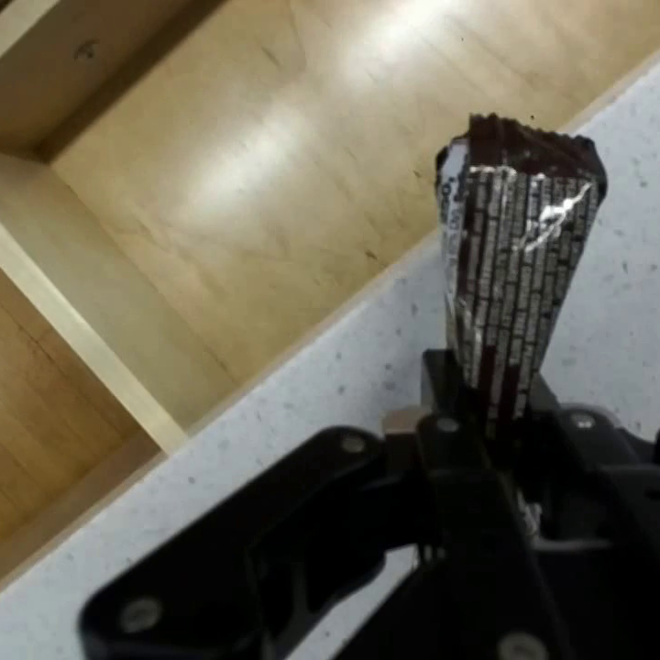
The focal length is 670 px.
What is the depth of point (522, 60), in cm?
33.6
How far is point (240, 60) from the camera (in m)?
0.344
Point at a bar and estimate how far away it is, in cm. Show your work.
Location: (523, 247)
Endpoints: (465, 385), (534, 128)
Size in pixels = sqrt((534 - 465)**2 + (385 - 128)**2) = 266 px
Real size ~ 5.3 cm
Depth = focal length * real size / size in pixels = 670 * 5.3 / 266 = 13.3 cm
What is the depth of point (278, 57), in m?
0.342
